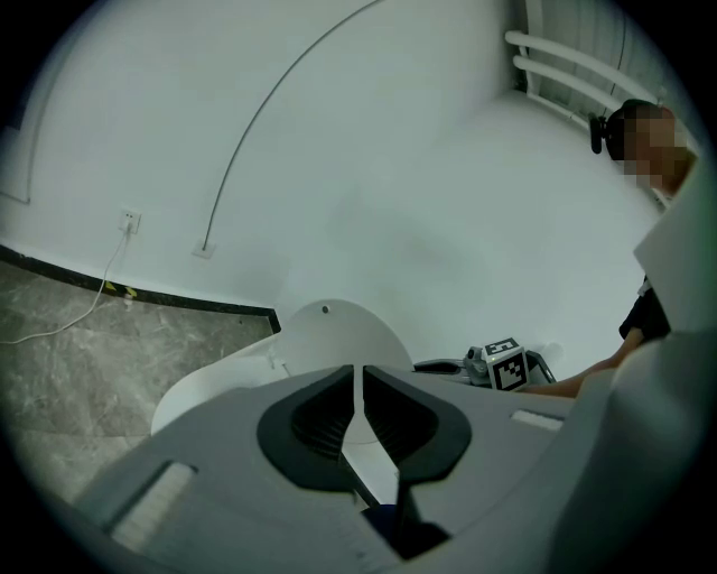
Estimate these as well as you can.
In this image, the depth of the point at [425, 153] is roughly 79 centimetres.
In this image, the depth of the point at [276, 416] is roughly 5 centimetres.
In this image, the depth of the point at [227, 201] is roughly 53 centimetres.
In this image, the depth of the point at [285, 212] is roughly 72 centimetres.
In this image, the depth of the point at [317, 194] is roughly 74 centimetres.
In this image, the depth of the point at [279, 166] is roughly 55 centimetres.
